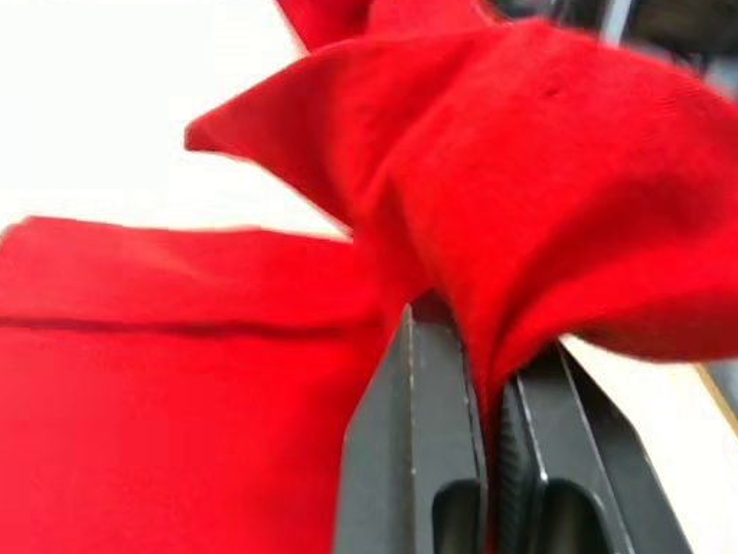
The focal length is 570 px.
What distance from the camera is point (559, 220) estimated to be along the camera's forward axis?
67 mm

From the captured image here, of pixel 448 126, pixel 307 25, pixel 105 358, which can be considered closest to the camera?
pixel 448 126

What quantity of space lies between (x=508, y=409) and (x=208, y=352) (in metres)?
0.176

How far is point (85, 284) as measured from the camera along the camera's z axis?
257 mm

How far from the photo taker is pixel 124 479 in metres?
0.186

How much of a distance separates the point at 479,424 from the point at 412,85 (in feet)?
0.209

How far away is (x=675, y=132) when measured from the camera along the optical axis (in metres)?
0.064

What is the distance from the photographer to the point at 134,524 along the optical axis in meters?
0.177

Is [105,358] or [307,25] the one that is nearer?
[307,25]

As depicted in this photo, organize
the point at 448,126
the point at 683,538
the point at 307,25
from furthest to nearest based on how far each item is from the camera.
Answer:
the point at 307,25
the point at 448,126
the point at 683,538

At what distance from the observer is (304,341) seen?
22.9 cm

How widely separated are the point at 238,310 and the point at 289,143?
12.3 cm

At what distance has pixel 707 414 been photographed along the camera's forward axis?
0.211m

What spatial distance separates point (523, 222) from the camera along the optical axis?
0.069m

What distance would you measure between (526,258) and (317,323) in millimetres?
173

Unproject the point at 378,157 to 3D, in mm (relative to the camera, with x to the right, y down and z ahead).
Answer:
(2, -22, 104)

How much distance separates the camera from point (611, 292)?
65mm

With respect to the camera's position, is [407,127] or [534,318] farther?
[407,127]

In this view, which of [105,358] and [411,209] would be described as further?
[105,358]

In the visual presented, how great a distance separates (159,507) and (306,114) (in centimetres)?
13.0

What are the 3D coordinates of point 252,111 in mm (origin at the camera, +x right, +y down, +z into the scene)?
(-26, -38, 129)

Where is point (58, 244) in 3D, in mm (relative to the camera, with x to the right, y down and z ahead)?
(-149, -16, 280)
